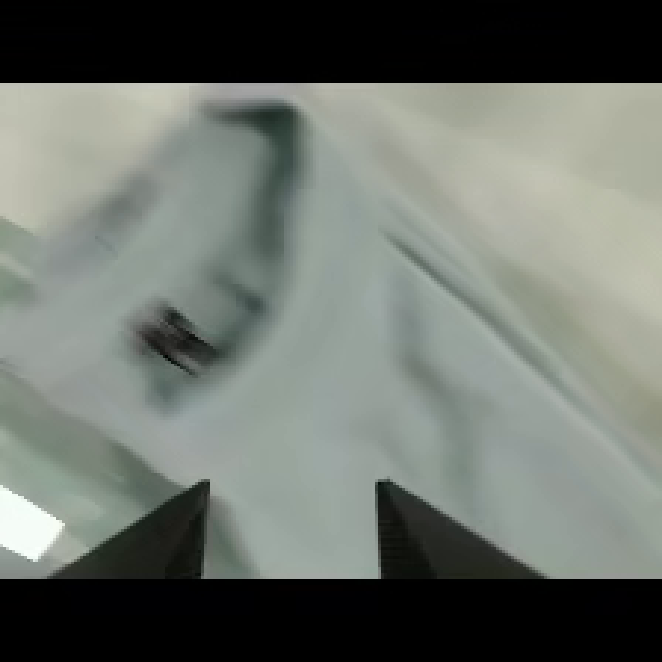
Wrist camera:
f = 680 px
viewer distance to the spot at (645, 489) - 263 millimetres
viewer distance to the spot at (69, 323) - 323 millimetres
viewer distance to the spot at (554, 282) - 258 millimetres
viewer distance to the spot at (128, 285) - 311 millimetres
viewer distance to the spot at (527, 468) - 272 millimetres
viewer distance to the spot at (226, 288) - 297 millimetres
